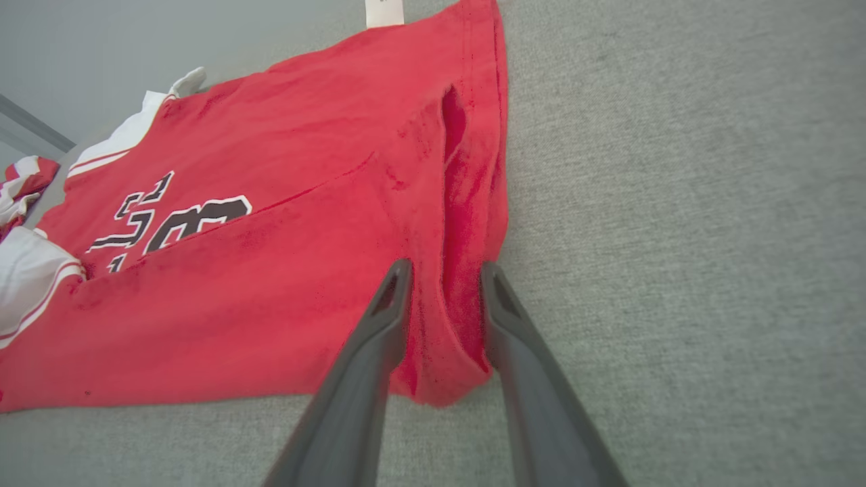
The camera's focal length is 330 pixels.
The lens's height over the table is 4.5 inches.
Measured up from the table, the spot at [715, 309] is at 0.0 inches.
